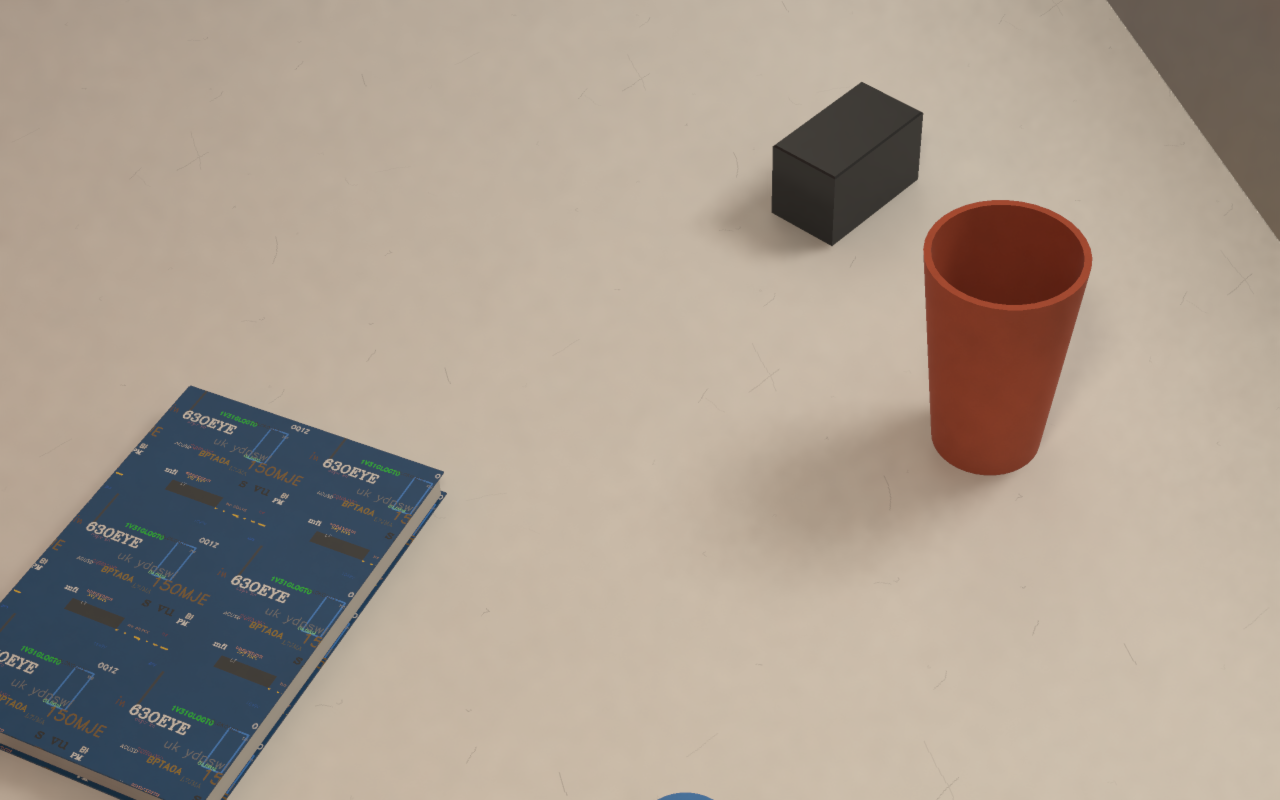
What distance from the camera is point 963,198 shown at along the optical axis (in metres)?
1.035

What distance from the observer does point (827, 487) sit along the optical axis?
0.906m

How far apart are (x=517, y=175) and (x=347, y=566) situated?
0.866 ft

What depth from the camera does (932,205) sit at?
3.385ft

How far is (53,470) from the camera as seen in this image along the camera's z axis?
92.5cm

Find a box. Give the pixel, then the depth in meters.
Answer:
(846,163), 0.990 meters

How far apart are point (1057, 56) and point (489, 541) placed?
0.420m

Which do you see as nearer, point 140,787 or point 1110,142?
point 140,787

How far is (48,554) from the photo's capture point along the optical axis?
0.873 meters

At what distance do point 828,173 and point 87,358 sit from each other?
34.0cm

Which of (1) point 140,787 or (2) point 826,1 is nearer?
(1) point 140,787

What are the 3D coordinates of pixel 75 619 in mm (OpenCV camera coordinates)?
(-218, 85, 849)

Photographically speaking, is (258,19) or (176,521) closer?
(176,521)

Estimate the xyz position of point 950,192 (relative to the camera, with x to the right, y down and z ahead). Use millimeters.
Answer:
(147, -98, 1038)

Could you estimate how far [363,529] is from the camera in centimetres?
87.8

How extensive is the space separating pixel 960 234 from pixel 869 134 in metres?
0.141

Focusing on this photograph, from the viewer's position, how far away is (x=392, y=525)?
34.62 inches

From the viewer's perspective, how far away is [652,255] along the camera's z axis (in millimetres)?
1012
